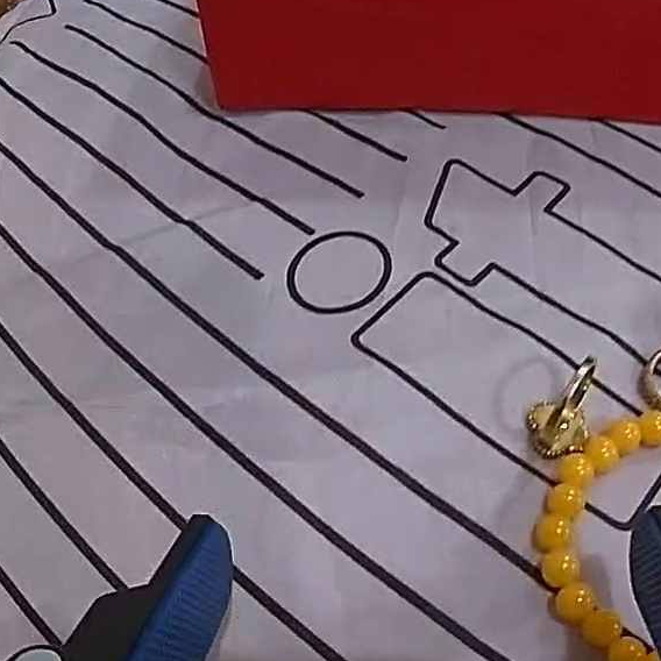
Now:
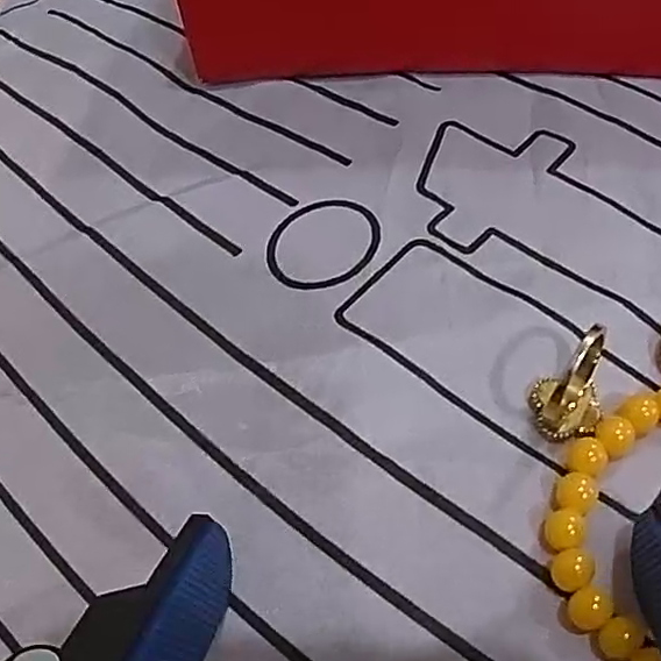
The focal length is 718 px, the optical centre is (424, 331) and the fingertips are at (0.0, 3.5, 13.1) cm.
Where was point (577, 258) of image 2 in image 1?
[570, 294]
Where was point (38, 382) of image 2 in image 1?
[74, 393]
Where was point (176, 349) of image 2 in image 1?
[205, 366]
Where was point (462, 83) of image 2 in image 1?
[466, 122]
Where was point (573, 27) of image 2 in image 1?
[569, 77]
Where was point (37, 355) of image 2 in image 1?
[71, 367]
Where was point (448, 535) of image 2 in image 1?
[453, 539]
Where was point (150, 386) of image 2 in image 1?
[183, 401]
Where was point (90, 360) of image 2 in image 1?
[123, 373]
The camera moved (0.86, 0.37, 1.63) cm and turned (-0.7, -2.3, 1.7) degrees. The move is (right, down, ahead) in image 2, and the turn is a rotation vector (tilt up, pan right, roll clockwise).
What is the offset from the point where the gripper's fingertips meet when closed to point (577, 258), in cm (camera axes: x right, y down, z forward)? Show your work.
Match in image 1: (570, 294)
Lens distortion: small
Without the rotation = (570, 294) rotated by (0.7, 2.3, -1.7) degrees = (599, 280)
Disparity in x = 599 − 577 = 22 px
Pixels from centre = 599 − 424 = 175 px
Depth = (focal length × move right − pixels from centre × move ahead) / disparity = (718 × 0.86 − 175 × 1.63) / 22 = (617.48 − 285.25) / 22 = 332.23 / 22 = 15.1 cm
Right of the camera = (x − centre x) × depth / focal length = (577 − 424) × 15.1 / 718 = 3.2 cm
Down from the camera = (y − centre y) × depth / focal length = (258 − 331) × 15.1 / 718 = -1.5 cm
From the fingertips = (right, down, depth) − fingertips = (3.2, -1.5, 15.1) − (0.0, 3.5, 13.1) = (3.2, -5.0, 2.0) cm
Between the fingers? no
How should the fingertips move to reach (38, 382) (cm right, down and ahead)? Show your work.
Match in image 1: (74, 393)
Lens distortion: too large to triangulate
Estimated depth ≈ 14.0 cm
Right of the camera ≈ -8.4 cm
Down from the camera ≈ 1.1 cm
From the fingertips = (right, down, depth) − fingertips = (-8.4, 1.1, 14.0) − (0.0, 3.5, 13.1) = (-8.4, -2.4, 0.9) cm
Between the fingers? no
